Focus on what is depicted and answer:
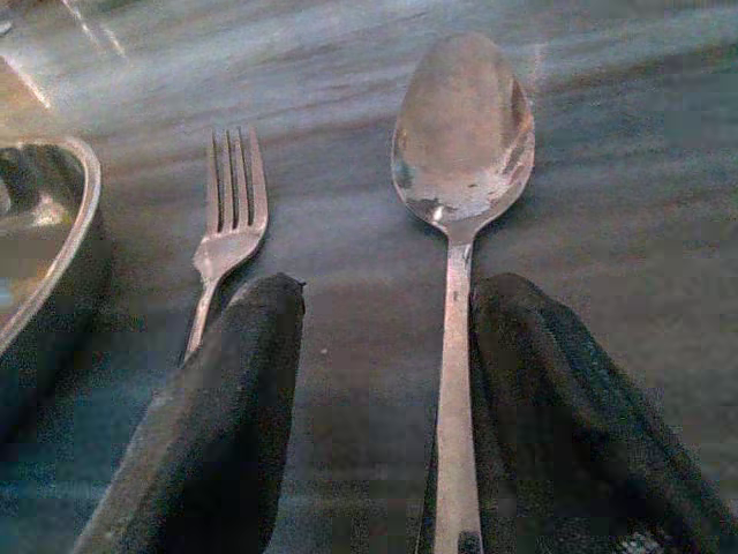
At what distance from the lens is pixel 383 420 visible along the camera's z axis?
0.10 metres

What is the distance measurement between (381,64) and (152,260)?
0.13 m

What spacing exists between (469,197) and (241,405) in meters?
0.09

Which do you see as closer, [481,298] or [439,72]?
[481,298]

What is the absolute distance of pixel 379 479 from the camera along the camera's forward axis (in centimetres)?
9.2

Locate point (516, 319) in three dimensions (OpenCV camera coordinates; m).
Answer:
(0.027, 0.009, 0.084)

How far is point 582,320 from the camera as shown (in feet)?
0.33

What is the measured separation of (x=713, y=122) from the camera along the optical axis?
0.12 m

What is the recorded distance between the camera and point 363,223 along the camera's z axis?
141mm

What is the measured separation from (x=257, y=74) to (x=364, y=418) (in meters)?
0.20

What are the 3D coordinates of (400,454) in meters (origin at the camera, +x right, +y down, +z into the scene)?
(0.007, 0.037, 0.094)

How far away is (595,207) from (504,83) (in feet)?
0.17

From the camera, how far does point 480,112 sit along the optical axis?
0.455ft

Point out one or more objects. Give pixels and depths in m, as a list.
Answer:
- spoon (461, 150): 0.134 m
- fork (230, 207): 0.166 m

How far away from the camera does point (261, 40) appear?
271 mm

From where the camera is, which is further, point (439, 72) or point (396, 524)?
point (439, 72)

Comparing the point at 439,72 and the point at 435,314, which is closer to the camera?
the point at 435,314

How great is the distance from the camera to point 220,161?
0.19 m
